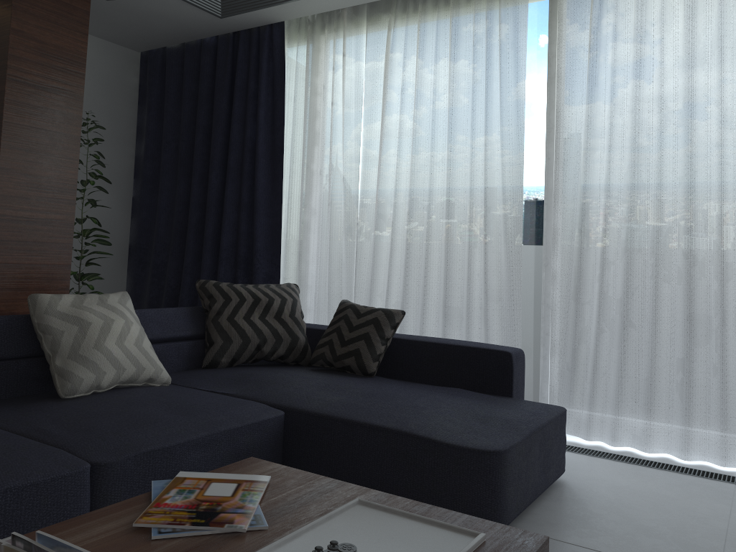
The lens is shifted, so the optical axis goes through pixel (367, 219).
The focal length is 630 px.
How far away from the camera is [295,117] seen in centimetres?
450

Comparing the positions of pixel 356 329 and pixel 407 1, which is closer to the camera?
pixel 356 329

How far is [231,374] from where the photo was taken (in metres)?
2.95

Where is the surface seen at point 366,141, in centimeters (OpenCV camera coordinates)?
(-1, -51, 416)

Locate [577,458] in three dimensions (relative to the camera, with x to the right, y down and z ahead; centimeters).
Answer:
(98, 112, 298)

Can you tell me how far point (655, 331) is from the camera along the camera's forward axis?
309 cm

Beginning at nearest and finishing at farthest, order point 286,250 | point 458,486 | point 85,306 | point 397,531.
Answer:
point 397,531 → point 458,486 → point 85,306 → point 286,250

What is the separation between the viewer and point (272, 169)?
4518 millimetres

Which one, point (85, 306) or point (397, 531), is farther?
point (85, 306)

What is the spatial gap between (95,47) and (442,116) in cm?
291

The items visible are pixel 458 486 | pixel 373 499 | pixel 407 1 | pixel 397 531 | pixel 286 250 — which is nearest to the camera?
pixel 397 531

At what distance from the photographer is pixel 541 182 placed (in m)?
3.63

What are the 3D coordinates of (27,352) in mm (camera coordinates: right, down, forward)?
(-1332, 521, 2485)

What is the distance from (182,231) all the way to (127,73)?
1437 millimetres

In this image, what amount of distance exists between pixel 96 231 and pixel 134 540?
422 cm

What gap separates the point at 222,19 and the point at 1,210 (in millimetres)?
2012

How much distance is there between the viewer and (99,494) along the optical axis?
1.76m

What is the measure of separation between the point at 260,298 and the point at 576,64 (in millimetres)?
2108

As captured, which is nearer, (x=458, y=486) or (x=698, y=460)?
(x=458, y=486)

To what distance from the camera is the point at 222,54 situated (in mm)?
4828

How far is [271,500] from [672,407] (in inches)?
94.1

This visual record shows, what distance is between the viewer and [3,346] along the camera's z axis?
2.42 metres

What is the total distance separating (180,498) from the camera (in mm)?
1355
